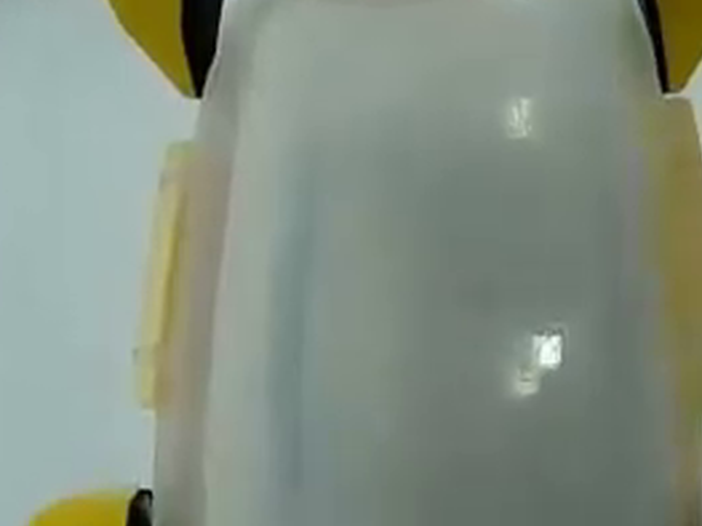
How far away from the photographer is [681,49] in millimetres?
91

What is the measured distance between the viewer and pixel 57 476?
202mm

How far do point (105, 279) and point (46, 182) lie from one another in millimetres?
74

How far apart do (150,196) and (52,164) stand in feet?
0.251

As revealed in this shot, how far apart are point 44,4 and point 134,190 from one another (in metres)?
0.199

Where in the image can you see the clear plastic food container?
(428, 313)

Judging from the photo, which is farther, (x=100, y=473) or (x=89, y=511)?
(x=100, y=473)

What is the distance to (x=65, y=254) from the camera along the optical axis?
0.231m

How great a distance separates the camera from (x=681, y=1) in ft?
0.269

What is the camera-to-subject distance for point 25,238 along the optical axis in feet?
0.800

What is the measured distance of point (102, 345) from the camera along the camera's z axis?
21.1 centimetres

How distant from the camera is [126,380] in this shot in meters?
0.202

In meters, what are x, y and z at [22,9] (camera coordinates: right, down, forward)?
(-0.237, -0.170, 0.319)

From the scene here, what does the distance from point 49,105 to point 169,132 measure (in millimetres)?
99

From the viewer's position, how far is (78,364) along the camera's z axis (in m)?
0.212

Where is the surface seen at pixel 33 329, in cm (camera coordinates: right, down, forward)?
(-14.5, 3.1, 22.6)
